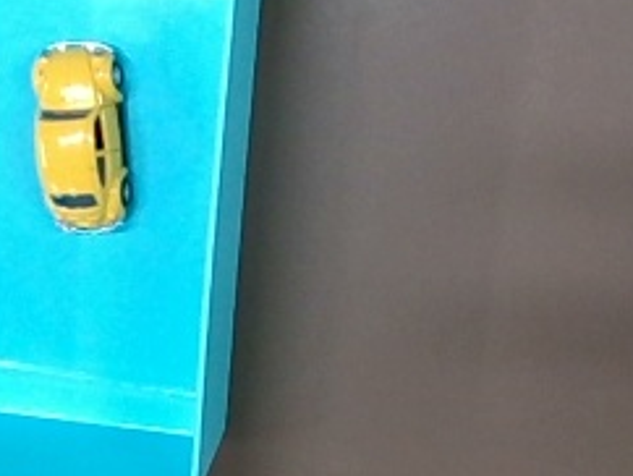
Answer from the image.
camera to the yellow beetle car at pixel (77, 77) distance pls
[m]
0.578
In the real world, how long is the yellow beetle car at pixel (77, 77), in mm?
107
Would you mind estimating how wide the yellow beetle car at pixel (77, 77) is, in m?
0.047
